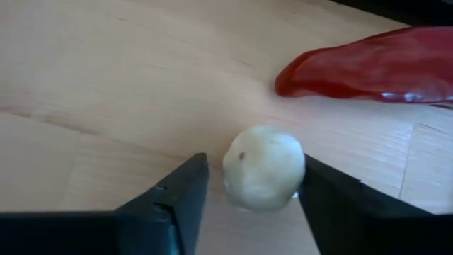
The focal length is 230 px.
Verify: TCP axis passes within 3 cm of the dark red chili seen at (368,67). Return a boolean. false
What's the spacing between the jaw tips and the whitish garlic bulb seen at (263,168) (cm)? 2.4 cm
